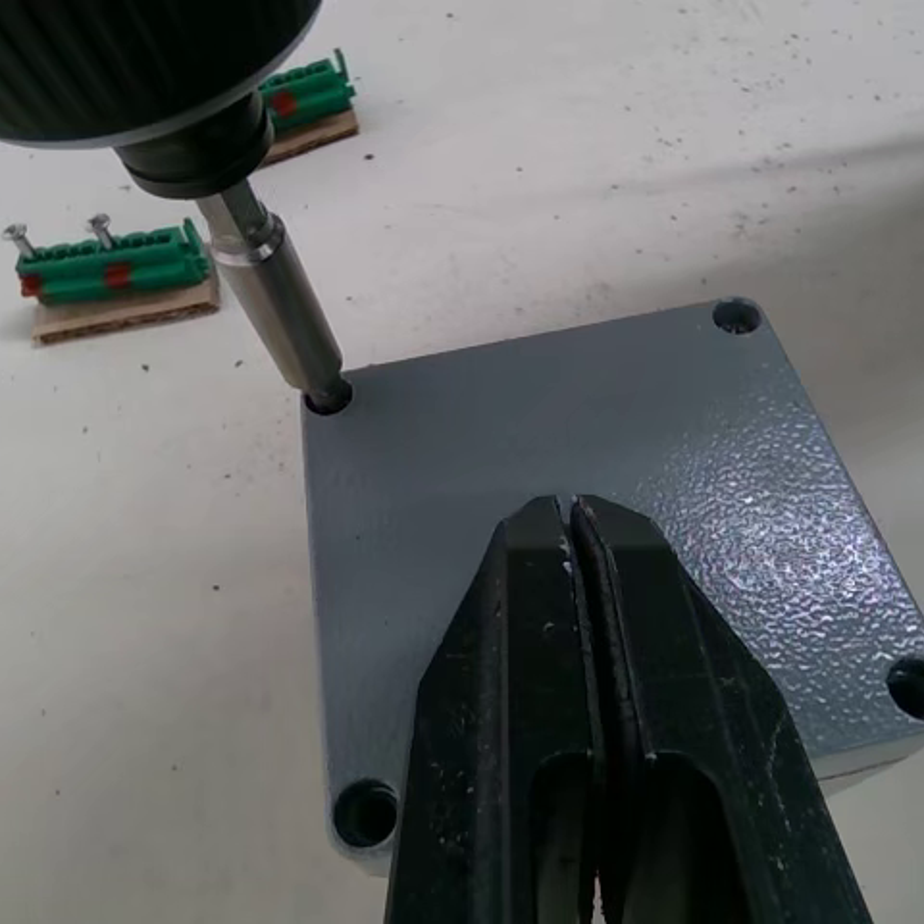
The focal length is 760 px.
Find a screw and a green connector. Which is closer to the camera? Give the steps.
Screw: pixel (16, 231), depth ≈ 20.6 cm
Green connector: pixel (314, 91), depth ≈ 24.3 cm
Comparison: 20.6 < 24.3
Answer: screw
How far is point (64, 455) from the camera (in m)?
0.187
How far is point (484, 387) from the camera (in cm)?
12.1
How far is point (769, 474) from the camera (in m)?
0.110
